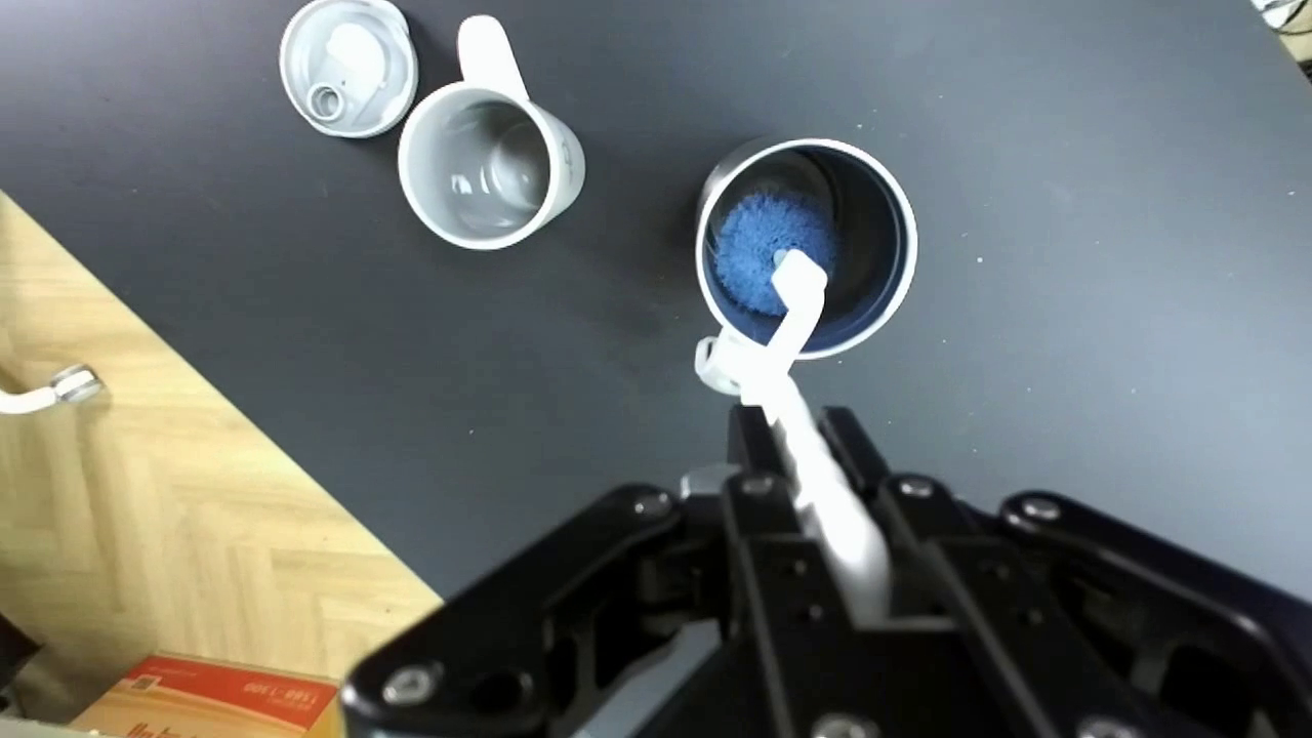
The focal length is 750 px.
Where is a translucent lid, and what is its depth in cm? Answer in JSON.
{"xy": [349, 65], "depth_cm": 49.2}
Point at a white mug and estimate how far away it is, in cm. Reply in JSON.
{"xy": [489, 160], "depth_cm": 50.3}
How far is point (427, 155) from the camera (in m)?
0.41
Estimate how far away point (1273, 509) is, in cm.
54.0
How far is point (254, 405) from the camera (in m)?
0.58
